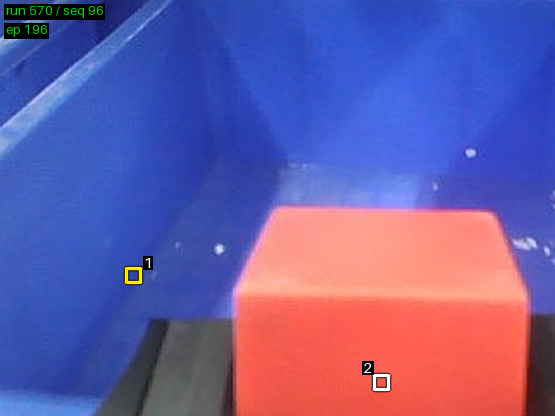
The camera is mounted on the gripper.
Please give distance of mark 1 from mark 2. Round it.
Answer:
about 0.54 m
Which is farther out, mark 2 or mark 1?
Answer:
mark 1
